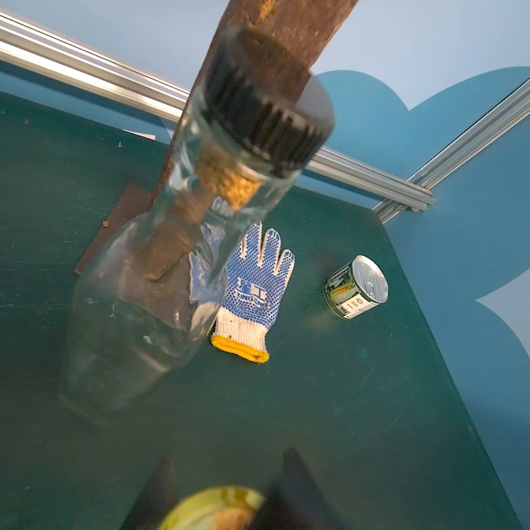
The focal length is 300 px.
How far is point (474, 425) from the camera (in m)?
0.532
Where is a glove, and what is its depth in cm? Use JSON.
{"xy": [261, 267], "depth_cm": 40.3}
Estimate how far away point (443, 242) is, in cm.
59.4
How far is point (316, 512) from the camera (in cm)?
6.8
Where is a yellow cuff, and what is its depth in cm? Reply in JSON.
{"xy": [222, 343], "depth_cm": 32.8}
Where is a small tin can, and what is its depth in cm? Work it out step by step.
Location: (355, 288)
Endpoints: (326, 301), (382, 273)
Apparent span = sqrt((382 - 326)^2 + (301 - 273)^2) = 63 px
Real span: about 9.2 cm
Depth = focal length * real span / apparent span = 300 * 9.2 / 63 = 43.8 cm
